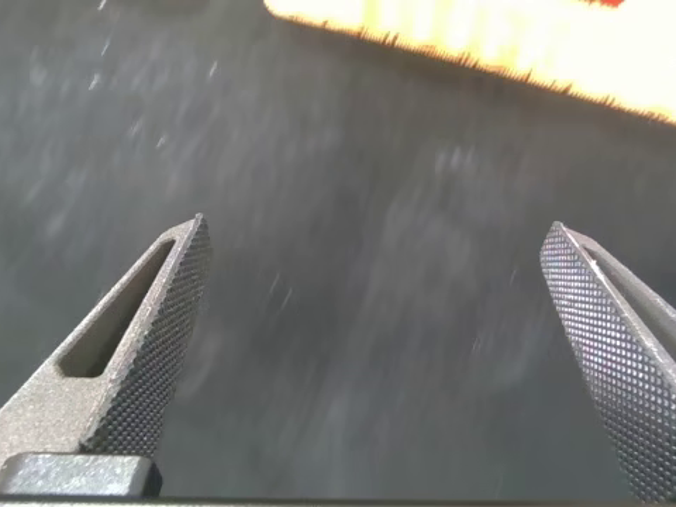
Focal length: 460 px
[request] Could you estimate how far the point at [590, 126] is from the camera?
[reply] Measured from the camera, the point at [590, 126] is 32.4 centimetres away.
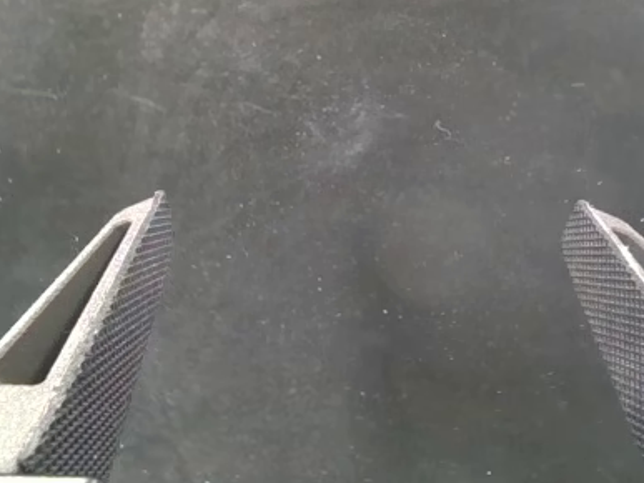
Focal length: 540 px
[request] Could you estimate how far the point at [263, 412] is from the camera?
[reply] Measured from the camera, the point at [263, 412] is 20.5 centimetres away.
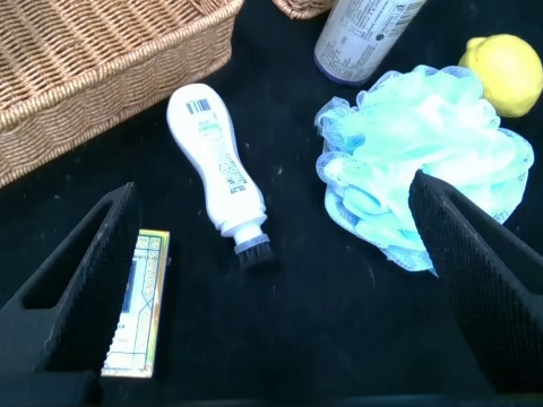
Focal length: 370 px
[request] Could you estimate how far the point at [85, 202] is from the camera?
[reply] Measured from the camera, the point at [85, 202] is 26.8 centimetres away.
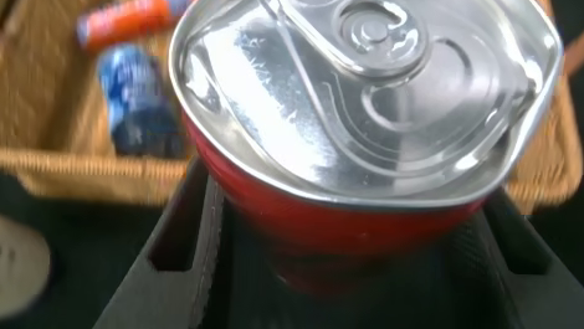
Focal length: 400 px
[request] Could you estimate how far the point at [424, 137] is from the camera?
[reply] Measured from the camera, the point at [424, 137] is 8.0 centimetres away.
